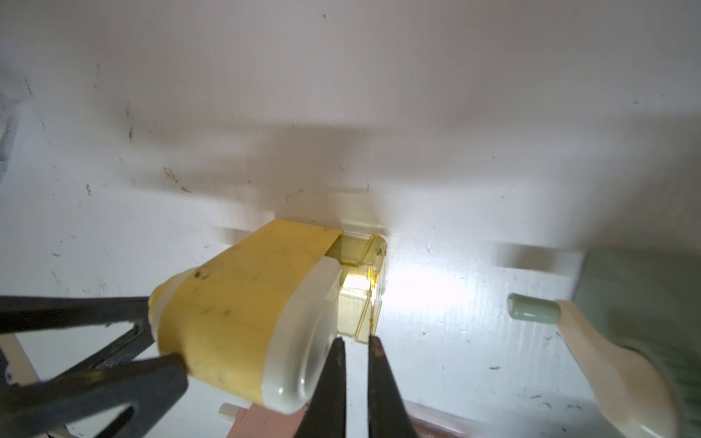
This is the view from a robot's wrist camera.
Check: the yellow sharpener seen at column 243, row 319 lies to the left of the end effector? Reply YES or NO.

YES

